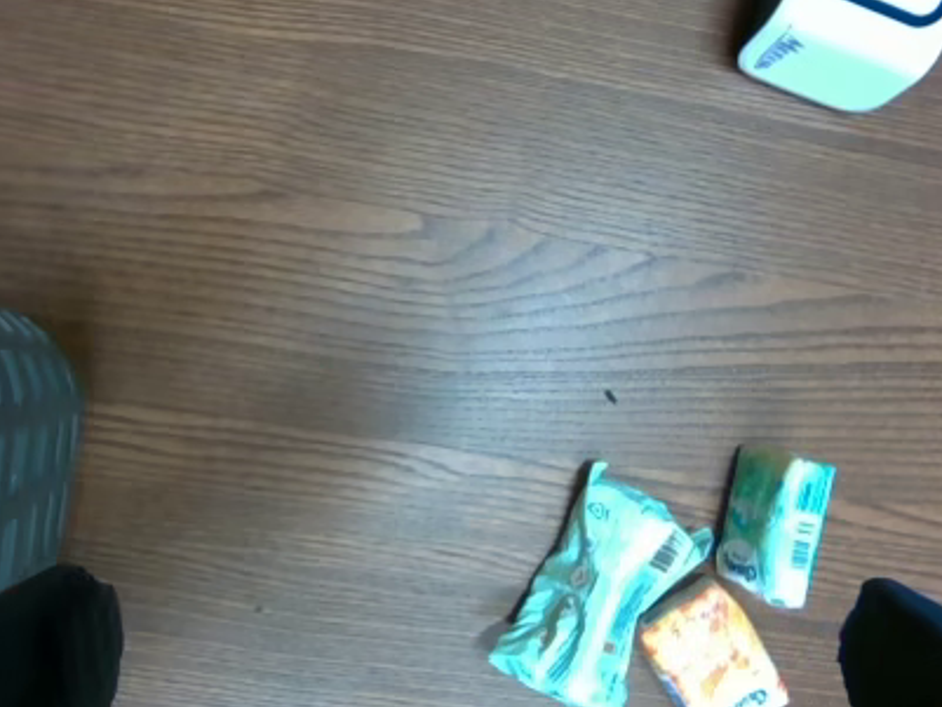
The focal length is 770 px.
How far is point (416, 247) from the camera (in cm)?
41.1
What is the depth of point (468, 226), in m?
0.415
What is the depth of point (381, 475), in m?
0.407
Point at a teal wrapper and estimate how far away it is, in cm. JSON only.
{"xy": [623, 555], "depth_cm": 39.6}
